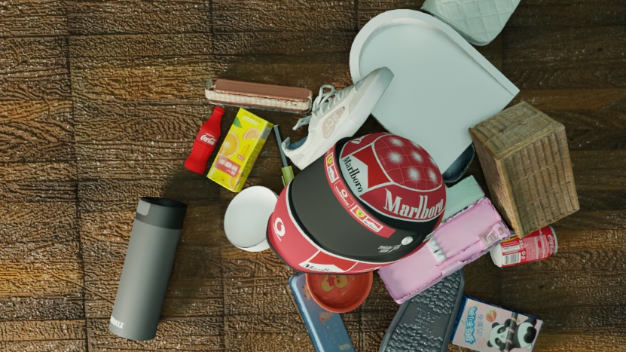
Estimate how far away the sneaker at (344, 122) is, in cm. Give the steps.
Edge pixels: (372, 71), (304, 168)
Real size across the line of sight ≈ 19.5 cm
Size in the image = √((372 - 304)² + (168 - 71)²) = 118 px
Focal length ≈ 690 px
Distance = focal length × real size / size in the image = 690 × 19.5 / 118 = 114.0 cm
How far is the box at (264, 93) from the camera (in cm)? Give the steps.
Edge pixels: (204, 90), (311, 101)
Real size across the line of sight ≈ 18.6 cm
Size in the image = √((311 - 204)² + (101 - 90)²) = 108 px
Distance = focal length × real size / size in the image = 690 × 18.6 / 108 = 118.8 cm
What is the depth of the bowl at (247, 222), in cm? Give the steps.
Edge pixels: (250, 186), (250, 251)
Real size across the line of sight ≈ 11.3 cm
Size in the image = 251 - 186 = 65 px
Distance = focal length × real size / size in the image = 690 × 11.3 / 65 = 120.0 cm
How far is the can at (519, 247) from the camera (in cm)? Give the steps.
Edge pixels: (492, 260), (556, 238)
Real size across the line of sight ≈ 12.0 cm
Size in the image = √((556 - 492)² + (260 - 238)²) = 68 px
Distance = focal length × real size / size in the image = 690 × 12.0 / 68 = 121.8 cm
